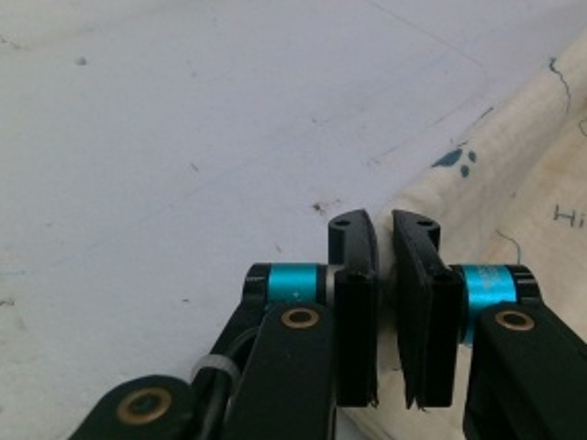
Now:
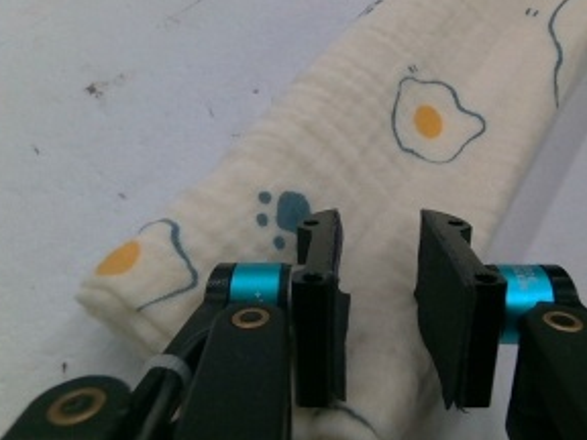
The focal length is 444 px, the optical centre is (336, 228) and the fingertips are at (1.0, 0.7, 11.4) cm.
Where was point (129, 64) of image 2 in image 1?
[343, 191]
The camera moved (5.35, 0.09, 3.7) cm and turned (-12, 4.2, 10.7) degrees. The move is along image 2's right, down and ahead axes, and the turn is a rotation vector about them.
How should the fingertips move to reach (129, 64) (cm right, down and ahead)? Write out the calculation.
Match in image 1: (343, 191)
Lens distortion: small
Without the rotation = (343, 191) rotated by (12, -4.2, -10.7) degrees = (294, 97)
Disparity in x = 294 - 129 = 165 px
Pixels from centre = 294 - 336 = -42 px
Depth = (focal length * move right - pixels from centre * move ahead) / disparity = (444 * 5.35 - (-42) * 3.7) / 165 = (2375.4 - (-155.4)) / 165 = 2530.8 / 165 = 15.3 cm
Right of the camera = (x - centre x) * depth / focal length = (129 - 336) * 15.3 / 444 = -7.1 cm
Down from the camera = (y - centre y) * depth / focal length = (64 - 228) * 15.3 / 444 = -5.7 cm
Offset = (right, down, depth) - fingertips = (-7.1, -5.7, 15.3) - (1.0, 0.7, 11.4) = (-8.1, -6.4, 3.9) cm
Between the fingers? no
